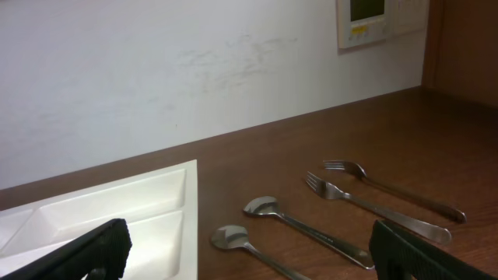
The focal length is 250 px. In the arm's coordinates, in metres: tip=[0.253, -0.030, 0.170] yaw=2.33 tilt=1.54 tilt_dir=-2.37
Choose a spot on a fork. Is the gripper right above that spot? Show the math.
Fork: pixel (436, 233)
Spot straight below the gripper: below the image
Gap right in the image ≈ 0.178 m
Gap up in the image ≈ 0.133 m
Image right, in the arm's axes = (cos(yaw), sin(yaw)) = (cos(2.33), sin(2.33)) = (-0.688, 0.725)
Image up, in the arm's axes = (-sin(yaw), cos(yaw)) = (-0.725, -0.688)
Move = gap right × image right + gap up × image up = 0.178 × (-0.688, 0.725) + 0.133 × (-0.725, -0.688) = (-0.219, 0.038) m
New position = tip + move = (0.253, -0.030) + (-0.219, 0.038) = (0.034, 0.008) m
Distance to move = √((-0.219)² + 0.038²) = 0.222 m
Lined up (within 0.02 m)? 0.222 ≥ 0.02, so no
